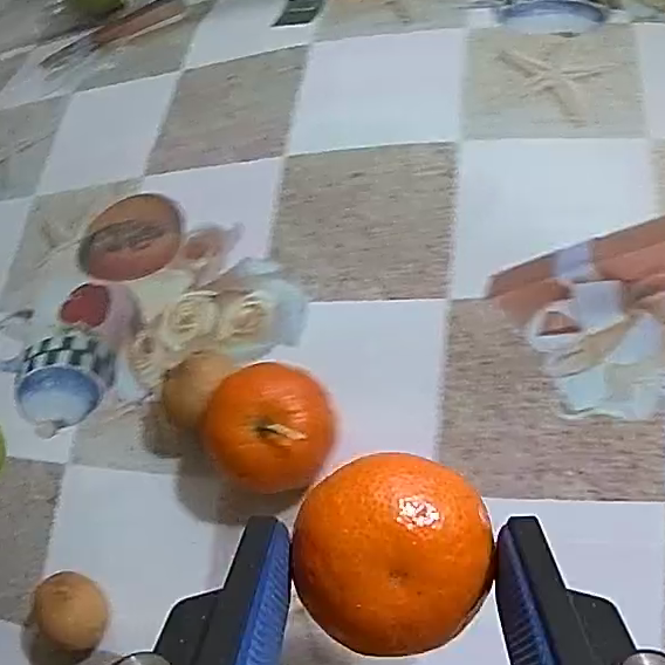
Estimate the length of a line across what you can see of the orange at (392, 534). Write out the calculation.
Actual size ≈ 3.6 cm
Edges: (392, 453), (392, 656)
Size in the image = 656 − 453 = 203 px
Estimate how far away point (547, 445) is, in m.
0.199
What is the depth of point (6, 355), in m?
0.271
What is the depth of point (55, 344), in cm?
26.5
